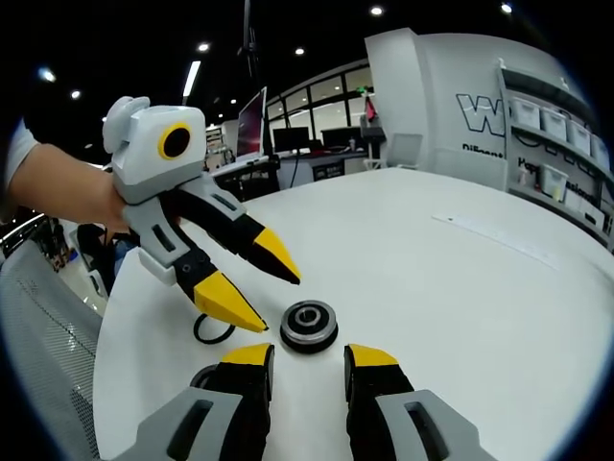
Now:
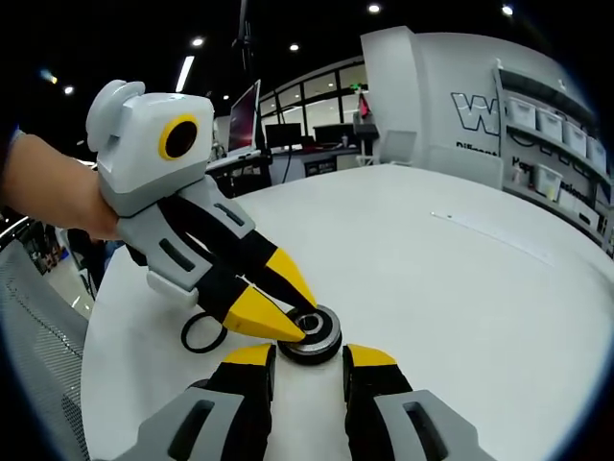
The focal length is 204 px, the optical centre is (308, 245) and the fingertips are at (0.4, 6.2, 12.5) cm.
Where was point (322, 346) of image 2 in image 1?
[319, 336]
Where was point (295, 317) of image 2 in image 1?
[296, 310]
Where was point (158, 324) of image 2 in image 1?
[167, 319]
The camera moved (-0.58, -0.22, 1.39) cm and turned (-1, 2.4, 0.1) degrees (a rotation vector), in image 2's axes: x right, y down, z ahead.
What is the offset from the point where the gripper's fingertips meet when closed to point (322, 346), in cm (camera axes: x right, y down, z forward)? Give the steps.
Match in image 1: (319, 336)
Lens distortion: too large to triangulate
Depth ≈ 11.3 cm
Right of the camera ≈ 0.8 cm
Down from the camera ≈ 6.2 cm
Offset = (right, down, depth) - fingertips = (0.8, 6.2, 11.3) - (0.4, 6.2, 12.5) = (0.4, 0.0, -1.2) cm
Between the fingers? yes
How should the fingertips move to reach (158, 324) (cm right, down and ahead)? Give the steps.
Match in image 1: (167, 319)
Lens distortion: too large to triangulate
Depth ≈ 14.8 cm
Right of the camera ≈ -14.7 cm
Down from the camera ≈ 7.7 cm
Offset = (right, down, depth) - fingertips = (-14.7, 7.7, 14.8) - (0.4, 6.2, 12.5) = (-15.1, 1.5, 2.3) cm
Between the fingers? no
